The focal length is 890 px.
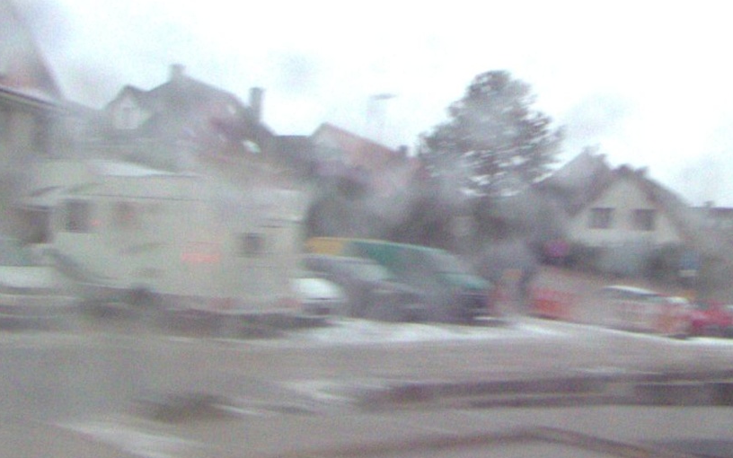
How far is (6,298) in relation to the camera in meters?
15.0

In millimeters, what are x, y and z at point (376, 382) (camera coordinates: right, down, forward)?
(146, 1960, 11695)

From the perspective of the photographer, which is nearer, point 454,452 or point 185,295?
point 454,452

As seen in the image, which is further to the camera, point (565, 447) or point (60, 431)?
point (565, 447)

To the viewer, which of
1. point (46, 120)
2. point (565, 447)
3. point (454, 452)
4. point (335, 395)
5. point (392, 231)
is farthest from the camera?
point (46, 120)

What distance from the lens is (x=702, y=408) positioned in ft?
49.4

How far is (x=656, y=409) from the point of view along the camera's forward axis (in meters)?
13.4

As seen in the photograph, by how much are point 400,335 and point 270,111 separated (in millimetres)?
10960

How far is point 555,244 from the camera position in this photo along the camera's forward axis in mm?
32870

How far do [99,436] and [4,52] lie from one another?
38.8 metres

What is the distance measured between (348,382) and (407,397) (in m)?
1.08

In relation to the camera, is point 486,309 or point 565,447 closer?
point 565,447

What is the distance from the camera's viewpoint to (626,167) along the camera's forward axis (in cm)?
5123

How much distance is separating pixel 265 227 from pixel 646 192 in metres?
37.7

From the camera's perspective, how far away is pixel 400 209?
40365 mm

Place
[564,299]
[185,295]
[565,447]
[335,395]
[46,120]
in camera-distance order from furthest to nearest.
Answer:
[46,120], [564,299], [185,295], [335,395], [565,447]

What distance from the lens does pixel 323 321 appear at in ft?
63.3

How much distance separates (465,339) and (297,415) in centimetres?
1090

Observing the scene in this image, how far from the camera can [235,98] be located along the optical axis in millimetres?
8700

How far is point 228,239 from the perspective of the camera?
54.1 feet

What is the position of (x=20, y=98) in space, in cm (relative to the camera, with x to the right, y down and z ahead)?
(-1493, -531, 4224)

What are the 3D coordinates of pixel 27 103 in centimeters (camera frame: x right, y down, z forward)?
(-1475, -514, 4250)

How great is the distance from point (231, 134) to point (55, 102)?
3774 centimetres
